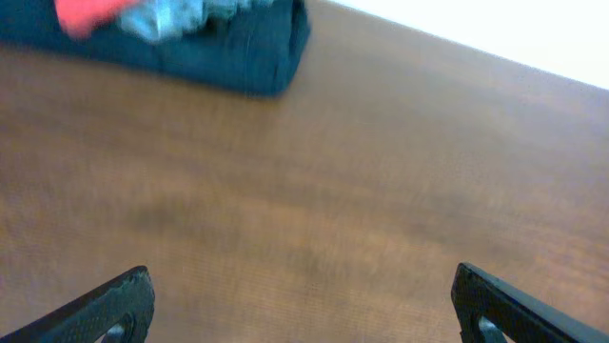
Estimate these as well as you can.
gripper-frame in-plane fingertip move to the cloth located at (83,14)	left by 157mm, up by 77mm
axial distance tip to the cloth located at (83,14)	171mm
